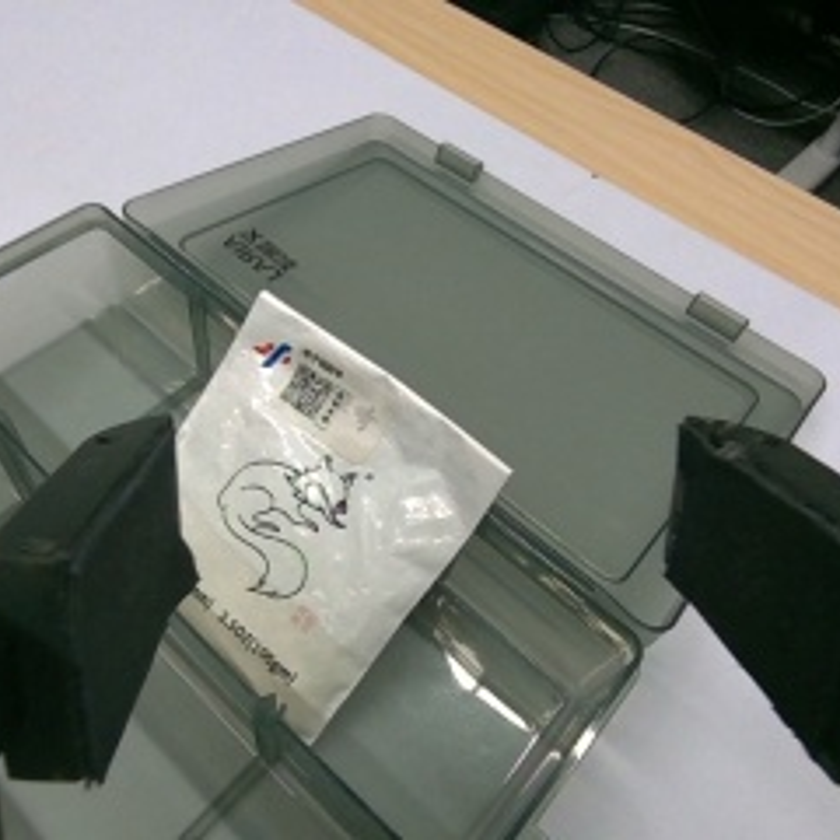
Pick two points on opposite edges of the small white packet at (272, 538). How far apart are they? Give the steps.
Physical size ~ 7.7 cm
Opposite edges: (202, 632), (391, 380)
Size in pixels = sqrt((391 - 202)**2 + (632 - 380)**2) = 315 px
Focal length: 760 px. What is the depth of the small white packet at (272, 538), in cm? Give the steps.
Depth = focal length * physical size / size in pixels = 760 * 7.7 / 315 = 18.6 cm
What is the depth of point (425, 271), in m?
0.272
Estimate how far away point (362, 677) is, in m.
0.193
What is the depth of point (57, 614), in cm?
6.6
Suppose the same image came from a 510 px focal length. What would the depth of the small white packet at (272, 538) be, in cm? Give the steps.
Depth = focal length * physical size / size in pixels = 510 * 7.7 / 315 = 12.5 cm
